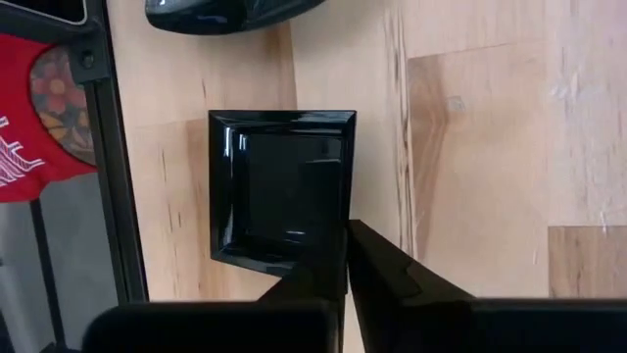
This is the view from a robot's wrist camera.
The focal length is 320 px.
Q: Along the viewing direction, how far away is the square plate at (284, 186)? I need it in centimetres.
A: 12.5
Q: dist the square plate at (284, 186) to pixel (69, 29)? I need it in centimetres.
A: 12.0
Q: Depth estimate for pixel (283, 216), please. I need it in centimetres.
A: 12.6
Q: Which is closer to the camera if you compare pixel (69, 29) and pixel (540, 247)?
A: pixel (540, 247)
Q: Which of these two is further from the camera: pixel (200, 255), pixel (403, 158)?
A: pixel (200, 255)
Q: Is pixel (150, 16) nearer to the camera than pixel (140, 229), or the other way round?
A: pixel (150, 16)
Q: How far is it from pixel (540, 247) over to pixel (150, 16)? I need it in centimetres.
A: 16.4
